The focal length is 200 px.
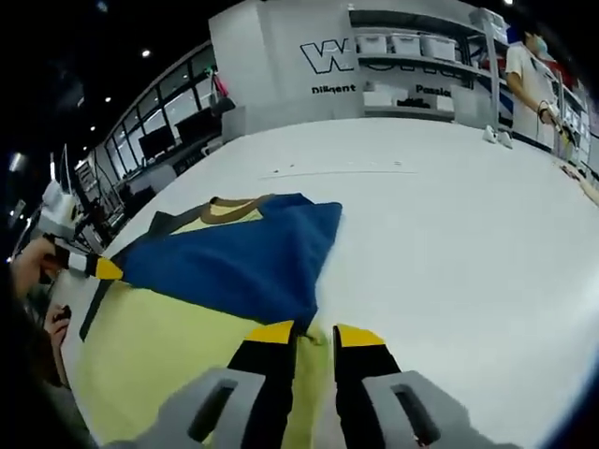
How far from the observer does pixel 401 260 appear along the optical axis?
16.0 centimetres

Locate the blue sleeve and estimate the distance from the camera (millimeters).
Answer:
[235, 267], 173 millimeters

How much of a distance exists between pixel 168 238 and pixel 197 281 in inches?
5.19

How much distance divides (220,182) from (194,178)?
0.619 ft

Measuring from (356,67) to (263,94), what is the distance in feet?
3.79

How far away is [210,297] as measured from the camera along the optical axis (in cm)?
15.9

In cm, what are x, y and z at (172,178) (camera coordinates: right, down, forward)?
(-144.5, -58.2, 162.1)

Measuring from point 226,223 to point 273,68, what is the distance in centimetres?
244.3

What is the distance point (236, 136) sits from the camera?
1865mm

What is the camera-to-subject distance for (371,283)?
5.90 inches

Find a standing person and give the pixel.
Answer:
(533, 75)

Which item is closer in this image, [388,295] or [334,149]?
[388,295]

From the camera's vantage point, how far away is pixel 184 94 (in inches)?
93.77

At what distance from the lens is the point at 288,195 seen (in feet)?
0.84

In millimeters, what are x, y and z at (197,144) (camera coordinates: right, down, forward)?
(-1279, -1009, 1787)

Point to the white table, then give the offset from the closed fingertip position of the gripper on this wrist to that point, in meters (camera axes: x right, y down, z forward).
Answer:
(449, 244), offset (0.124, -0.045, 0.032)

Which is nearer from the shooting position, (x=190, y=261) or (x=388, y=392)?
(x=388, y=392)

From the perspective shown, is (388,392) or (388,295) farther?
(388,295)

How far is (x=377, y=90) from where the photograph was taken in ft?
4.98

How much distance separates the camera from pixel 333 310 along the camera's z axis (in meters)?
0.14
